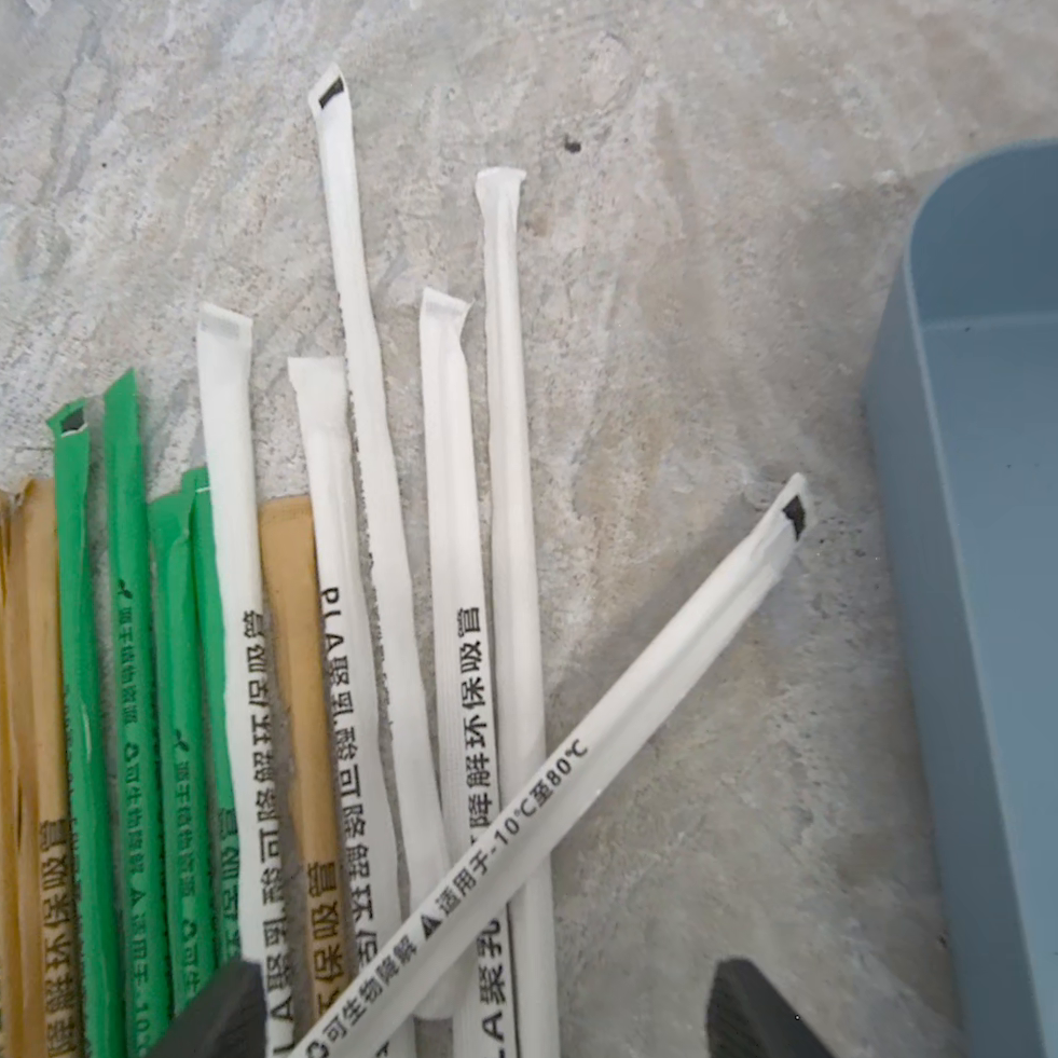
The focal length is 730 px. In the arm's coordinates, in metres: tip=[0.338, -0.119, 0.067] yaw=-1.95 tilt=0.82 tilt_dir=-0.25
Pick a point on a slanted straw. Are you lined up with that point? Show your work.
Slanted straw: pixel (590, 757)
Where the gripper would land if it went straight down: (530, 941)
Error right in the image ≈ 0.013 m
Error up in the image ≈ 0.032 m
Image right, in the arm's axes = (cos(yaw), sin(yaw)) = (cos(-1.95), sin(-1.95)) = (-0.370, -0.929)
Image up, in the arm's axes = (-sin(yaw), cos(yaw)) = (0.929, -0.370)
Move = error right × image right + error up × image up = 0.013 × (-0.370, -0.929) + 0.032 × (0.929, -0.370) = (0.025, -0.024) m
New position = tip + move = (0.338, -0.119) + (0.025, -0.024) = (0.363, -0.143) m
Length of the move = √(0.025² + (-0.024)²) = 0.035 m
Lined up (within 0.02 m)? 0.035 ≥ 0.02, so no
